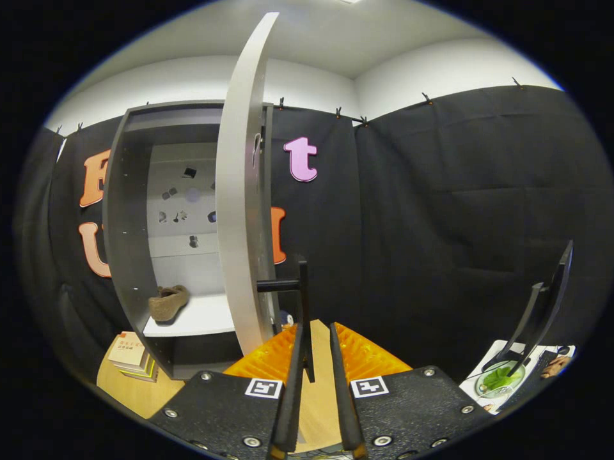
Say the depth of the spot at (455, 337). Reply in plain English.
The camera sees the spot at (455, 337) at a depth of 64.6 centimeters.
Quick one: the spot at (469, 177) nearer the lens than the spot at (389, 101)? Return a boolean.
true
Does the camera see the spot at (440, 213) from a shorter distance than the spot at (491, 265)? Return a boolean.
false
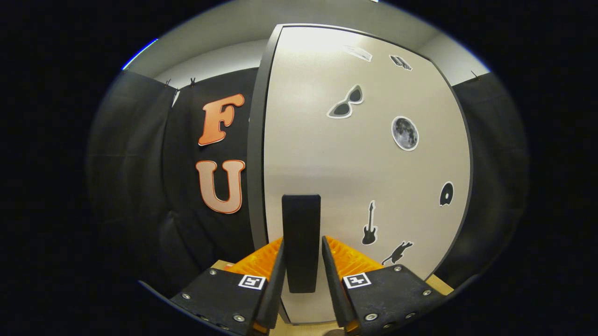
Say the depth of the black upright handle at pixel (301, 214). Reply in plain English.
The camera sees the black upright handle at pixel (301, 214) at a depth of 11.5 centimeters.
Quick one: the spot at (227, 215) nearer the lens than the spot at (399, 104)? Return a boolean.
false
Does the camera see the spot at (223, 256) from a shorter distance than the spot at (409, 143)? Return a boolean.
false
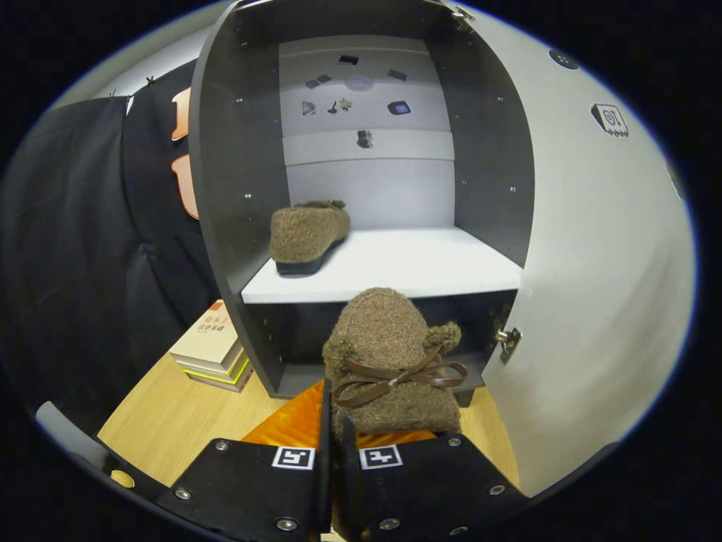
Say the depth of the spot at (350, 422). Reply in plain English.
The camera sees the spot at (350, 422) at a depth of 8.8 centimeters.
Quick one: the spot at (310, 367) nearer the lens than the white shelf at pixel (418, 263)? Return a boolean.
false
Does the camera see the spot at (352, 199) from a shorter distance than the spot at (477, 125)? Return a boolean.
false
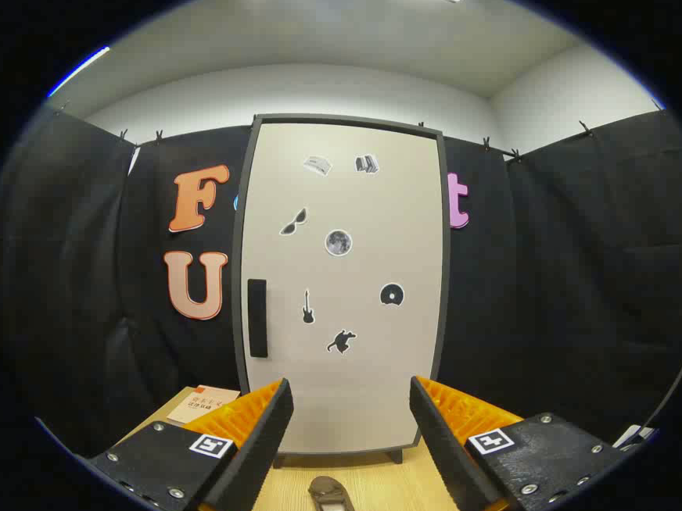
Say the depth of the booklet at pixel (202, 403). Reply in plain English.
The camera sees the booklet at pixel (202, 403) at a depth of 52.4 centimeters.
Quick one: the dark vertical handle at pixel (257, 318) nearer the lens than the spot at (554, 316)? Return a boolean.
true
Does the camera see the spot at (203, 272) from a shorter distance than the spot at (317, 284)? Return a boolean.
false
